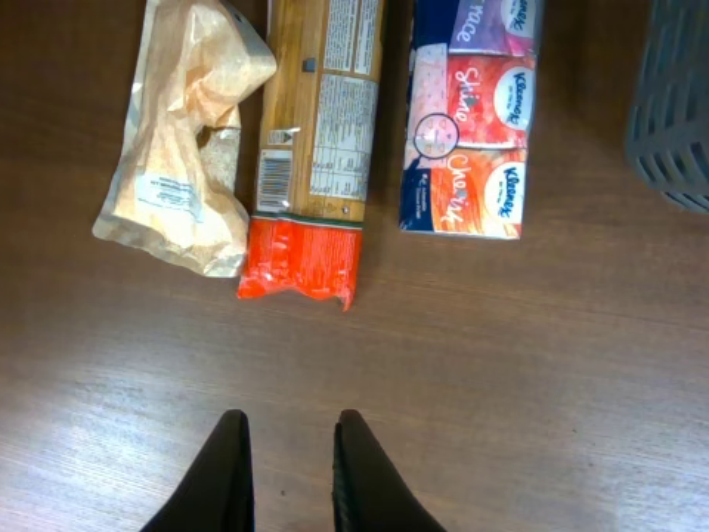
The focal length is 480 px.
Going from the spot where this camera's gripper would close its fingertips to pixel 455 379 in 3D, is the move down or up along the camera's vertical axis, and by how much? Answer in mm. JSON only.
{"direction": "down", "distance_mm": 51}

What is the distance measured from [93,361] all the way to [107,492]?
12.4cm

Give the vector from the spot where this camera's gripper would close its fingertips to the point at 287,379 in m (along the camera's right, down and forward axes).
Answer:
(-0.046, 0.058, 0.290)

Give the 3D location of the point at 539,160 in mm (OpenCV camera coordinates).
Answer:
(128, -74, 346)

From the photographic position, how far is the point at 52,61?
38.2 centimetres

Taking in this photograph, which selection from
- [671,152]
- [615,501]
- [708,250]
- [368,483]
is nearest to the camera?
[368,483]

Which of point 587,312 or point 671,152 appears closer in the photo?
point 671,152

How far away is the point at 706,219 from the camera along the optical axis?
337mm

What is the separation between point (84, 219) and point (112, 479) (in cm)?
23.6

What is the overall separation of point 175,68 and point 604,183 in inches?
11.96

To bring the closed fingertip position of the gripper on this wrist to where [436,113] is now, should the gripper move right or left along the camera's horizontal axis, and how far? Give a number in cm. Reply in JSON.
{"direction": "right", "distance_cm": 5.8}

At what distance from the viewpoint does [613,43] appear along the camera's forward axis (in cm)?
33.3

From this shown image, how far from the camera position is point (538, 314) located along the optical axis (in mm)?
357

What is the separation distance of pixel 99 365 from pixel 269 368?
0.517ft

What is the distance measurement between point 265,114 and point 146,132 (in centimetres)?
9.0

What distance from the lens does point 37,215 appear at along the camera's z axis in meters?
0.398

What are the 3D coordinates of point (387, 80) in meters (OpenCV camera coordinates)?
(0.023, -0.135, 0.352)

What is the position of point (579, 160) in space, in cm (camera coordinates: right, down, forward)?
(15.4, -7.3, 34.3)

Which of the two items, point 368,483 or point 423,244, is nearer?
point 368,483

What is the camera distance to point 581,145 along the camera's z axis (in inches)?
13.45

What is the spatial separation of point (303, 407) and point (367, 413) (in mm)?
51

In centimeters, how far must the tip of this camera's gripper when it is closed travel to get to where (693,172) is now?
24.0

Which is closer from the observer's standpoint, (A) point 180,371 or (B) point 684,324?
(B) point 684,324

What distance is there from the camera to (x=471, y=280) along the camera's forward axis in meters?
0.360

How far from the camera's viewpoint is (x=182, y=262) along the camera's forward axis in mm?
366

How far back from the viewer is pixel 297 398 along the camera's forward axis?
0.386 m

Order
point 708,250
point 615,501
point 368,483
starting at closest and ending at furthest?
point 368,483 → point 708,250 → point 615,501
